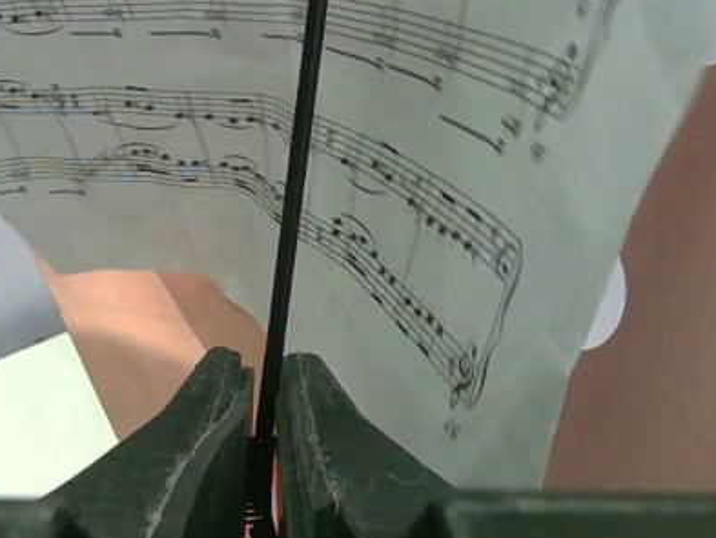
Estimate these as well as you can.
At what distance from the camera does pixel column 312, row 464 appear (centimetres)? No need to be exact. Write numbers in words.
Nine centimetres.
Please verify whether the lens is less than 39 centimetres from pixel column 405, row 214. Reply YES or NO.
YES.
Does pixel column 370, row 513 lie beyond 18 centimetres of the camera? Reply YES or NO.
NO.
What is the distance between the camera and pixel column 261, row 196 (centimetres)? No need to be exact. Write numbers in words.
Twenty centimetres.
